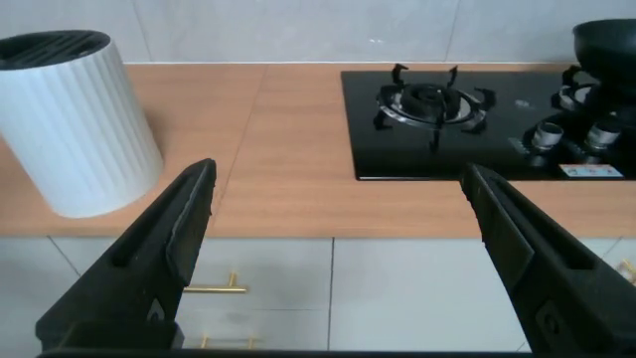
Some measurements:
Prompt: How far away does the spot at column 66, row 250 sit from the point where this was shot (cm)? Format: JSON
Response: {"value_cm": 49}

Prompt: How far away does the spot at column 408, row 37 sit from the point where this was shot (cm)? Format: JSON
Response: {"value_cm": 86}

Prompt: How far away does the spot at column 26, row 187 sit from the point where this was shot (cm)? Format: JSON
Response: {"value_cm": 47}

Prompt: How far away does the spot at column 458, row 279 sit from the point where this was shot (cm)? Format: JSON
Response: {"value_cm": 48}

